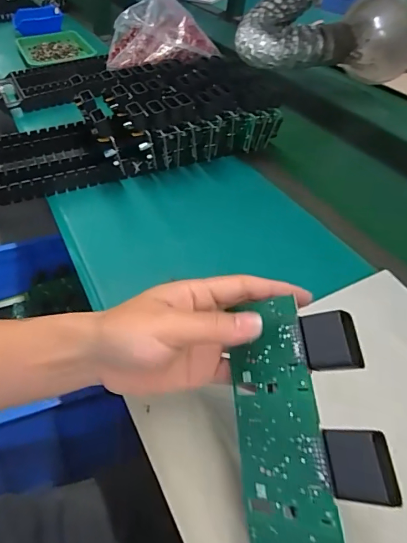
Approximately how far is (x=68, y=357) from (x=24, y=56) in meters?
0.846

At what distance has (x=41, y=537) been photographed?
48.9cm

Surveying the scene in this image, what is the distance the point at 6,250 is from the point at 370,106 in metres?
0.865

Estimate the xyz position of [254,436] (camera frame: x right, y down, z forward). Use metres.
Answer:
(0.026, 0.098, 0.308)

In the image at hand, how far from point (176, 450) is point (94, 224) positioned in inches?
11.06

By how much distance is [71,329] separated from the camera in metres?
0.317

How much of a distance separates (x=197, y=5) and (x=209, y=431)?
133.3cm

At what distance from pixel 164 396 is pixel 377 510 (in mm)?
157

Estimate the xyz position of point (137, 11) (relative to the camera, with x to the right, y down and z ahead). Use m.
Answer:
(-0.131, -0.554, 0.748)

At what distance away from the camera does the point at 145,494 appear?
0.623 m

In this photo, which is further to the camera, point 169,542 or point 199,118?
point 169,542

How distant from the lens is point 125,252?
0.527 m

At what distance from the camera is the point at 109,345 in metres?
0.305

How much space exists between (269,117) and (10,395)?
0.464m

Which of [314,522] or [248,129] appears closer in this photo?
[314,522]

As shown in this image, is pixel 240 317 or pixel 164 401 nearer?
pixel 240 317

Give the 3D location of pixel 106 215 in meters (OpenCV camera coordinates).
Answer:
(-0.133, -0.077, 0.534)

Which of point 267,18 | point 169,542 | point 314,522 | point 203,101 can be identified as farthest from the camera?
point 267,18

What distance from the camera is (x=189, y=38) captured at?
2.450 ft

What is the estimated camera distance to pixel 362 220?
0.670 metres

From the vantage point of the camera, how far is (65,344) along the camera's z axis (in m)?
0.314

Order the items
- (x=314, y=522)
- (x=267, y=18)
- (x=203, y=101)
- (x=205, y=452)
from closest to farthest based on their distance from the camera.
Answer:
(x=314, y=522)
(x=205, y=452)
(x=203, y=101)
(x=267, y=18)

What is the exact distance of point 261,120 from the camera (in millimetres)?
565
